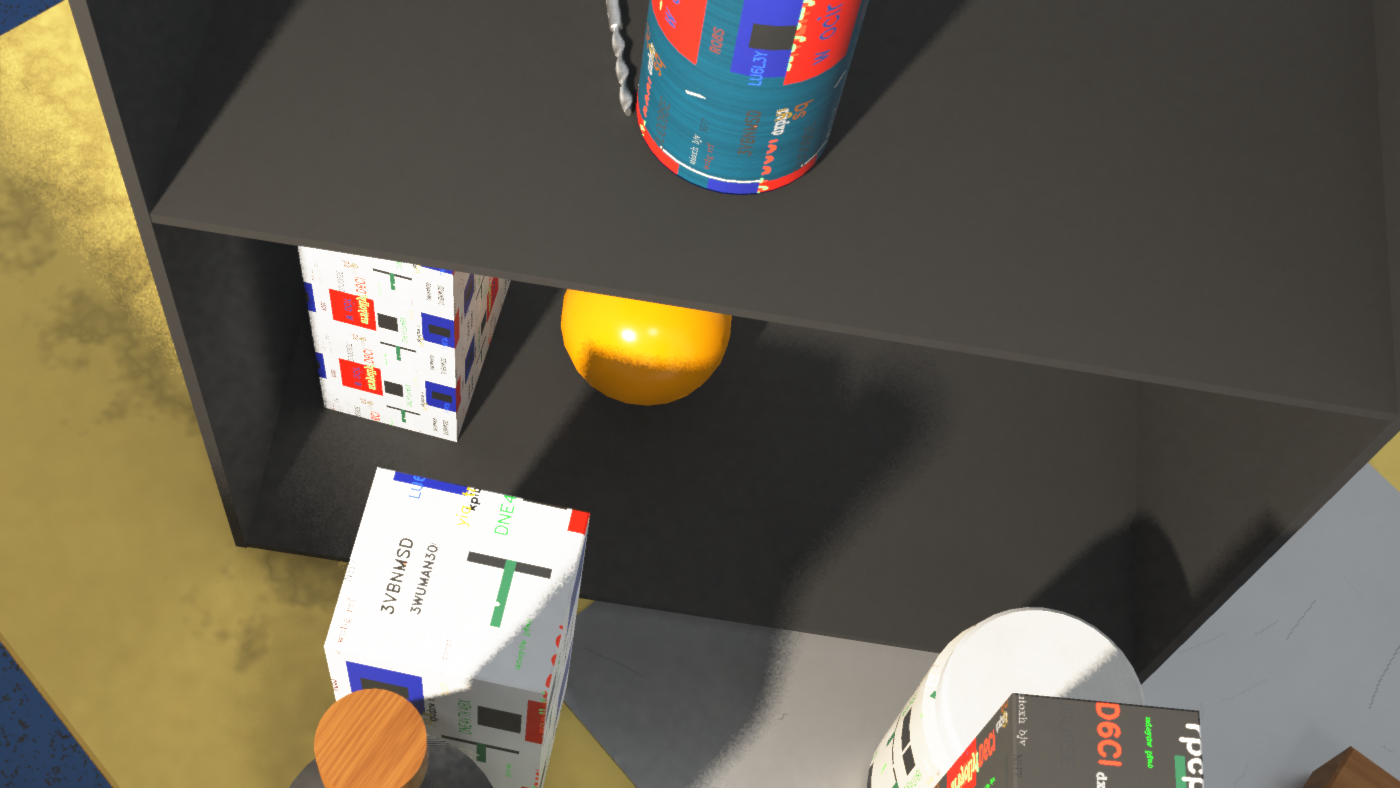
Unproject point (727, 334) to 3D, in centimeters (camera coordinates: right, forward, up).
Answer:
(1.3, 85.2, 2.7)

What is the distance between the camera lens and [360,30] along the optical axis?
62.7 centimetres

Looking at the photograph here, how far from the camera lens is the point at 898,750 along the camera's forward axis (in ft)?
2.446

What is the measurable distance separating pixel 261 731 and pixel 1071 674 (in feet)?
1.140

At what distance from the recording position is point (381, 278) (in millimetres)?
742

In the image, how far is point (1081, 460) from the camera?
0.893 m

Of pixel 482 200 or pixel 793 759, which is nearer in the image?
pixel 482 200

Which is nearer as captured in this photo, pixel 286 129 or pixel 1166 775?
pixel 1166 775

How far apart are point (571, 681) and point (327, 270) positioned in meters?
0.214

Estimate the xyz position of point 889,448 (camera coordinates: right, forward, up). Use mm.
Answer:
(91, 885, -26)

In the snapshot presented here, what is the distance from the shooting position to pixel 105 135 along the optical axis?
0.926 m

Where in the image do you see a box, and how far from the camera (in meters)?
(464,616), 0.624 meters

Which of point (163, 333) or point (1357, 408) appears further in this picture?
point (163, 333)

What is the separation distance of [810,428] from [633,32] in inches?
11.58

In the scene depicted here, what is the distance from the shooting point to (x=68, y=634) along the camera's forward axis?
2.655ft

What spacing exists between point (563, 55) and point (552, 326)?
27.8 centimetres

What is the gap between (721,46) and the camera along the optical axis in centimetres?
54.2

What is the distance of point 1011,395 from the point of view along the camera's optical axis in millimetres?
905
